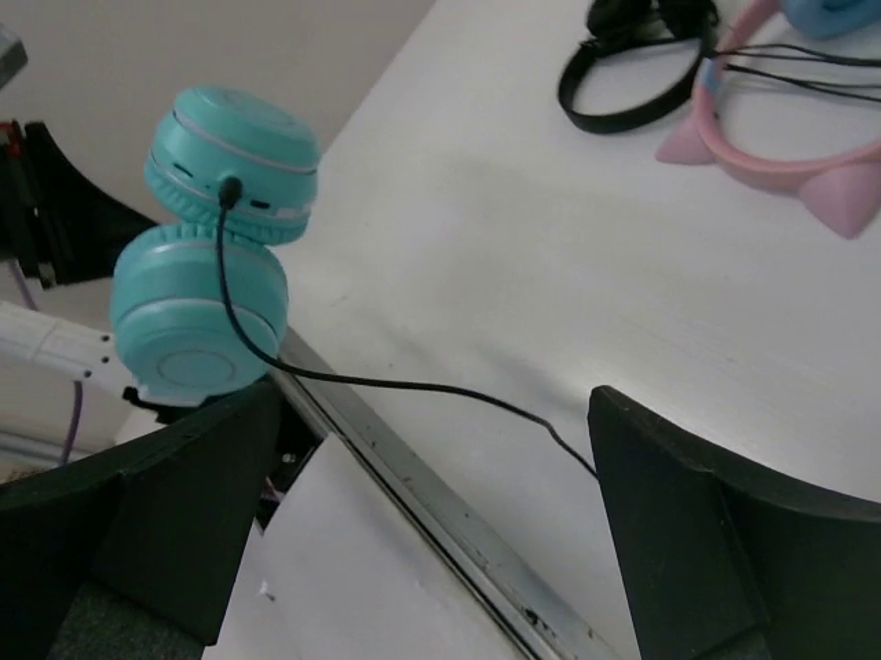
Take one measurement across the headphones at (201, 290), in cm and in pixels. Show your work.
Real size ≈ 15.5 cm
Endpoints: (178, 400), (245, 94)
Size in pixels = √((245 − 178)² + (400 − 94)²) = 313 px
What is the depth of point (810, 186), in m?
0.359
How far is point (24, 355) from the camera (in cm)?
48.4
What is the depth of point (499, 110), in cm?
62.1
